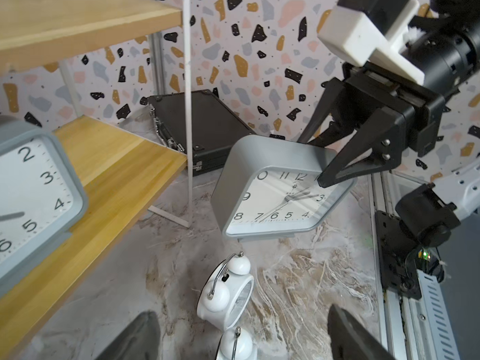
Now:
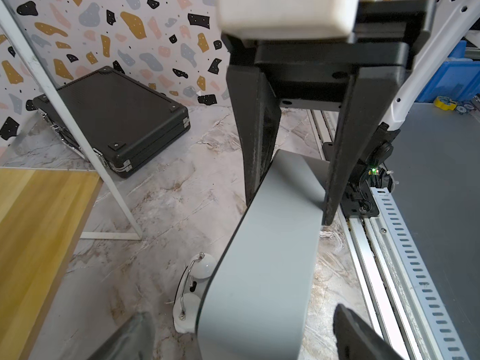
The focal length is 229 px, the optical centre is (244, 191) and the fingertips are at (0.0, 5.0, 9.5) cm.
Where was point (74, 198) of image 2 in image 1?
[163, 168]
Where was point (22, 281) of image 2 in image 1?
[113, 209]
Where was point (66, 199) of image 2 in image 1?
[158, 167]
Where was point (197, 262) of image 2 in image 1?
[235, 258]
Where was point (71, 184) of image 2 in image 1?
[164, 158]
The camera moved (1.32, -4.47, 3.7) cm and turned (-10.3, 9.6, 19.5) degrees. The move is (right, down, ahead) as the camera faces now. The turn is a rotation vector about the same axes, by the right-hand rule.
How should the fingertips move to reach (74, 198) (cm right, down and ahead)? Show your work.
Same point in image 1: (163, 168)
Lens distortion: small
Without the rotation = (163, 168) rotated by (10.3, -9.6, -19.5) degrees = (104, 161)
Parallax in y = 161 − 198 = -37 px
Pixels from centre = 161 − 191 = -30 px
Depth = (focal length × move down − pixels from centre × move ahead) ÷ parallax = (229 × (-4.47) − (-30) × 3.7) ÷ (-37) = (-1023.63 − (-111)) ÷ (-37) = -912.63 ÷ (-37) = 24.7 cm
Right of the camera = (x − centre x) × depth ÷ focal length = (74 − 244) × 24.7 ÷ 229 = -18.3 cm
Down from the camera = (y − centre y) × depth ÷ focal length = (198 − 191) × 24.7 ÷ 229 = 0.8 cm
Offset = (right, down, depth) − fingertips = (-18.3, 0.8, 24.7) − (0.0, 5.0, 9.5) = (-18.3, -4.2, 15.2) cm
Between the fingers? no
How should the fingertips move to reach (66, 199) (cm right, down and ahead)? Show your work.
Same point in image 1: (158, 167)
Lens distortion: small
Without the rotation = (158, 167) rotated by (10.3, -9.6, -19.5) degrees = (98, 162)
Parallax in y = 162 − 199 = -37 px
Pixels from centre = 162 − 191 = -29 px
Depth = (focal length × move down − pixels from centre × move ahead) ÷ parallax = (229 × (-4.47) − (-29) × 3.7) ÷ (-37) = (-1023.63 − (-107.3)) ÷ (-37) = -916.33 ÷ (-37) = 24.8 cm
Right of the camera = (x − centre x) × depth ÷ focal length = (66 − 244) × 24.8 ÷ 229 = -19.3 cm
Down from the camera = (y − centre y) × depth ÷ focal length = (199 − 191) × 24.8 ÷ 229 = 0.9 cm
Offset = (right, down, depth) − fingertips = (-19.3, 0.9, 24.8) − (0.0, 5.0, 9.5) = (-19.3, -4.1, 15.3) cm
Between the fingers? no
